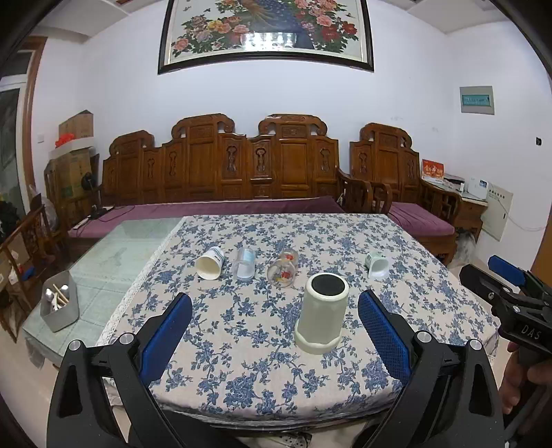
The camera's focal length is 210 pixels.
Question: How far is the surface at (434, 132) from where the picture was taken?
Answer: About 144.0 centimetres.

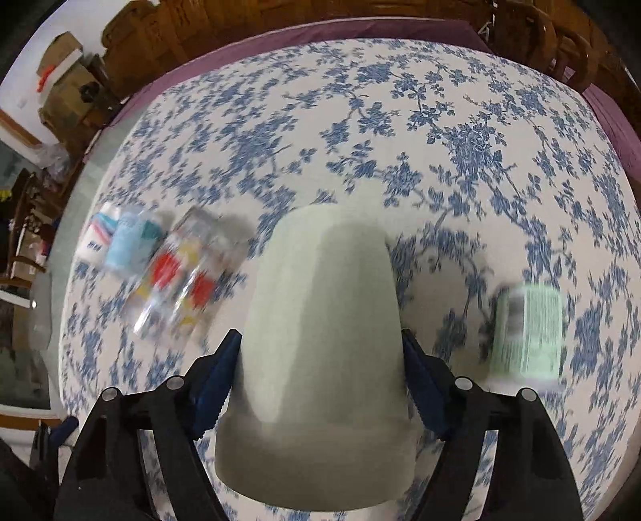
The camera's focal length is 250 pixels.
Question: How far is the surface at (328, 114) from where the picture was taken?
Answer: About 23.5 centimetres.

